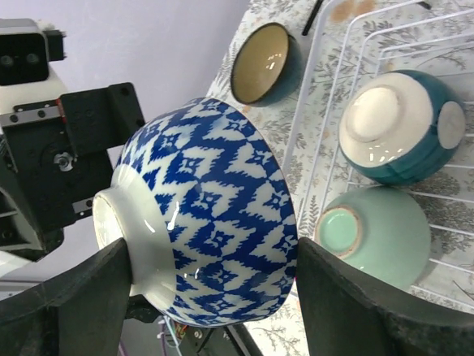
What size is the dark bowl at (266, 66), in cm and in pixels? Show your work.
Physical size ≈ 12.7 cm
Edges: (265, 23), (265, 106)
Size in the image = 106 - 23 = 83 px
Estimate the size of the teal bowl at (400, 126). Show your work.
Physical size ≈ 10.5 cm
Edges: (361, 88), (440, 167)
Size in the image = √((440 - 361)² + (167 - 88)²) = 112 px
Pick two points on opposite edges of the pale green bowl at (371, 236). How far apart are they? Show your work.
Physical size ≈ 10.0 cm
Edges: (328, 205), (428, 253)
Size in the image = √((428 - 328)² + (253 - 205)²) = 111 px
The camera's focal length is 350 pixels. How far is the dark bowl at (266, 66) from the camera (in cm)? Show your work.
Distance from the camera = focal length × physical size / size in the image = 350 × 12.7 / 83 = 53.6 cm
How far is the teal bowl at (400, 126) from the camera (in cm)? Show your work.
Distance from the camera = focal length × physical size / size in the image = 350 × 10.5 / 112 = 32.8 cm
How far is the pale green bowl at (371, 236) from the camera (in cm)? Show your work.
Distance from the camera = focal length × physical size / size in the image = 350 × 10.0 / 111 = 31.5 cm
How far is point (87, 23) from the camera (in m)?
0.63
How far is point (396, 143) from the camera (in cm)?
31.4
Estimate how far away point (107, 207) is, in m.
0.15
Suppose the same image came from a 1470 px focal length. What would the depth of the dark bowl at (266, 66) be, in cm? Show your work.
Distance from the camera = focal length × physical size / size in the image = 1470 × 12.7 / 83 = 224.9 cm
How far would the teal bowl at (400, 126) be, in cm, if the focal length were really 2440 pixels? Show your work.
Distance from the camera = focal length × physical size / size in the image = 2440 × 10.5 / 112 = 228.8 cm
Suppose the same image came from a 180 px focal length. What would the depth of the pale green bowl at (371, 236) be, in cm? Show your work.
Distance from the camera = focal length × physical size / size in the image = 180 × 10.0 / 111 = 16.2 cm
